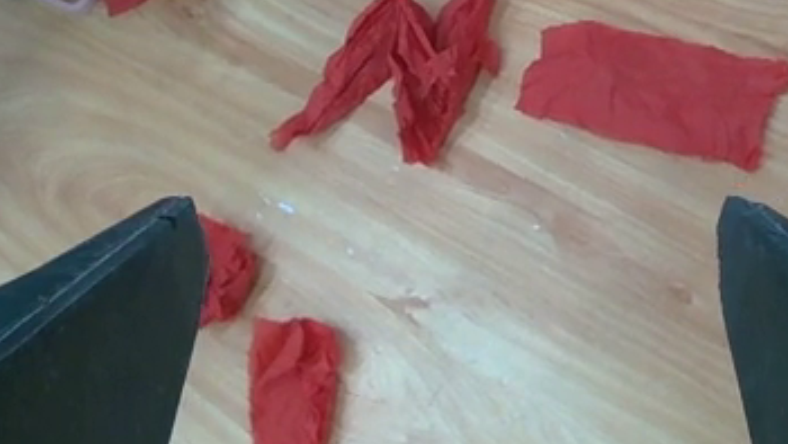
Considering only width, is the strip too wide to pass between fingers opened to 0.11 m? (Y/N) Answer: N
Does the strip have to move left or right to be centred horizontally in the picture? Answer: left
